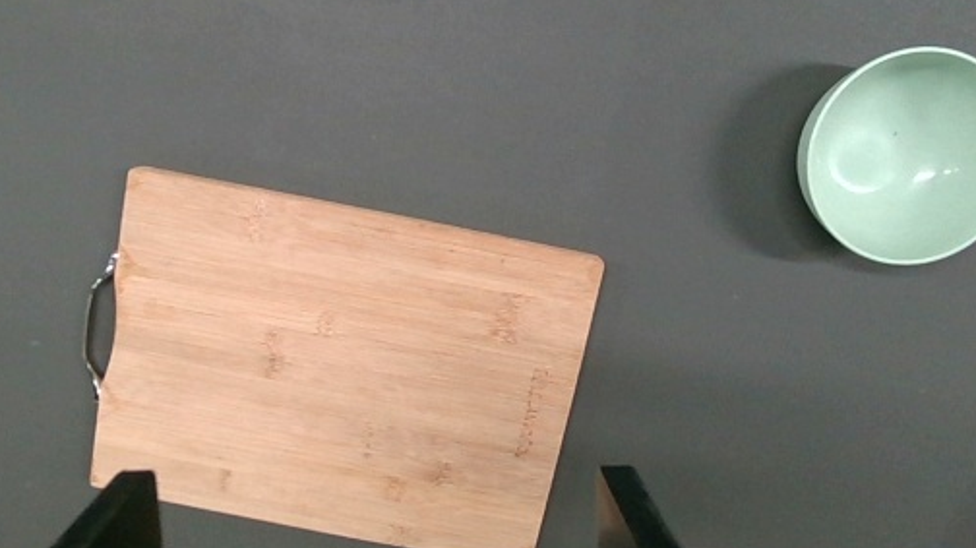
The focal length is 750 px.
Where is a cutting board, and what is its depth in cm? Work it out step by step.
Position in the image: (330, 368)
Endpoints: (117, 326), (567, 414)
Size in the image = sqrt((567 - 117)^2 + (414 - 326)^2) = 459 px
Actual size: about 32.7 cm
Distance = focal length * actual size / size in the image = 750 * 32.7 / 459 = 53.4 cm
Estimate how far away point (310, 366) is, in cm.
53.6
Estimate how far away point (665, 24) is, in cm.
50.7
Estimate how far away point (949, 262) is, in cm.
52.9
